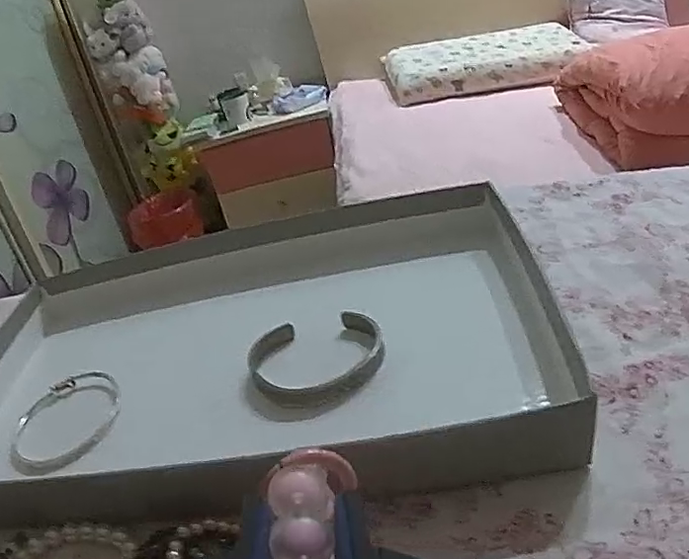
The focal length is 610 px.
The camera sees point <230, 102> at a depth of 206.3 centimeters.
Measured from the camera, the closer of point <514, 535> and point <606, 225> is point <514, 535>.
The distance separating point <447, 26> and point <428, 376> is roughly 205.9 centimeters.
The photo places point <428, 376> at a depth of 27.5 centimeters.
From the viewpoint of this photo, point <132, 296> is 40.2 centimeters away.
